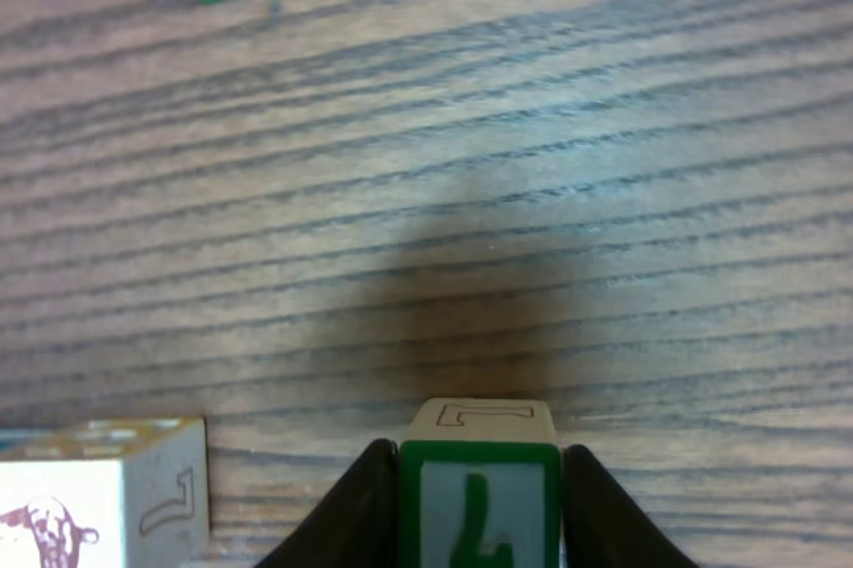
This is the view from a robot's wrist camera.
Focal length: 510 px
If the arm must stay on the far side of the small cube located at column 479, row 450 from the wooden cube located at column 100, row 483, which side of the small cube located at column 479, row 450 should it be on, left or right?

right

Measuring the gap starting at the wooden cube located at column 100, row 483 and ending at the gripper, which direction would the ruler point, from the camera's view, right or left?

right

